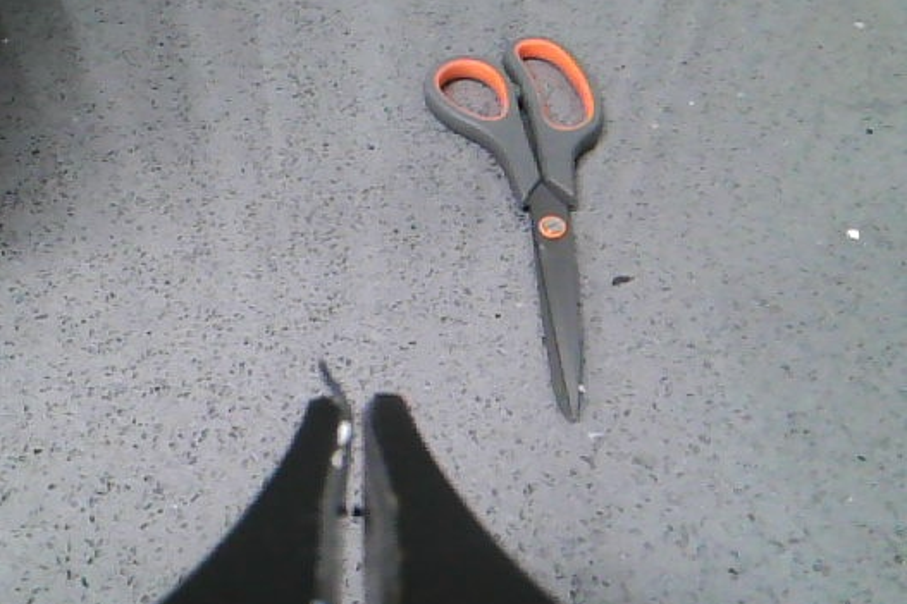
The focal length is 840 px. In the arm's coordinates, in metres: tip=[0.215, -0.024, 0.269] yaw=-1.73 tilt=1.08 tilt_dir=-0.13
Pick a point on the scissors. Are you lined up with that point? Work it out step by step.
Scissors: pixel (544, 219)
Spot straight below the gripper: below the picture
Gap right in the picture ~ 0.068 m
Gap up in the picture ~ 0.172 m
Picture right, in the arm's axes = (cos(yaw), sin(yaw)) = (cos(-1.73), sin(-1.73)) = (-0.159, -0.987)
Picture up, in the arm's axes = (-sin(yaw), cos(yaw)) = (0.987, -0.159)
Move = gap right * picture right + gap up * picture up = 0.068 * (-0.159, -0.987) + 0.172 * (0.987, -0.159) = (0.159, -0.094) m
Goal = tip + move = (0.215, -0.024) + (0.159, -0.094) = (0.374, -0.118) m
Distance to move = sqrt(0.159**2 + (-0.094)**2) = 0.185 m
Lined up (within 0.02 m)? 0.185 >= 0.02, so no
